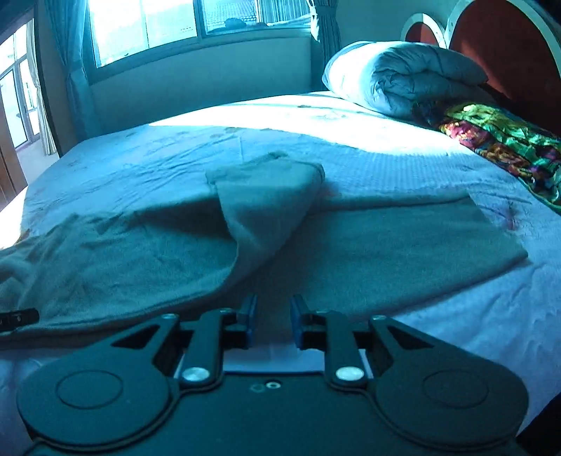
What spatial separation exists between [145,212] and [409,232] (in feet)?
1.019

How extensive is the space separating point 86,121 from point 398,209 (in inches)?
72.06

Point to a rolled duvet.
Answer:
(396, 77)

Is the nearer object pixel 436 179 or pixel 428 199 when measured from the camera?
pixel 428 199

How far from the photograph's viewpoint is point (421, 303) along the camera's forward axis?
18.2 centimetres

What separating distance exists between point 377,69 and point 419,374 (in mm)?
792

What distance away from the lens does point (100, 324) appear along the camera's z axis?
173mm

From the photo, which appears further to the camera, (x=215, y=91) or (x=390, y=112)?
(x=215, y=91)

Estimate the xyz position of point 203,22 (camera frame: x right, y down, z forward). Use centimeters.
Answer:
(-48.2, -145.9, 125.4)

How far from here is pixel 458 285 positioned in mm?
185

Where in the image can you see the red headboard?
(508,53)

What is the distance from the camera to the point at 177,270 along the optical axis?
23.8cm

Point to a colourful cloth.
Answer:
(501,140)

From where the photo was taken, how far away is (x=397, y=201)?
290 millimetres

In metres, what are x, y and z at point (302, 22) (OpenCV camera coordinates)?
(0.204, -1.637, 1.460)

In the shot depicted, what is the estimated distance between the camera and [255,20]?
1.565m

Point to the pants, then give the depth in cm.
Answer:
[386,253], 23.2 cm

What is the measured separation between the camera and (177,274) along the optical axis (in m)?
0.233

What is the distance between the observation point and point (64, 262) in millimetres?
249

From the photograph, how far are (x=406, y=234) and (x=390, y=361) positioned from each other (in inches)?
8.50

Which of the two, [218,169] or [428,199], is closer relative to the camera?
[428,199]
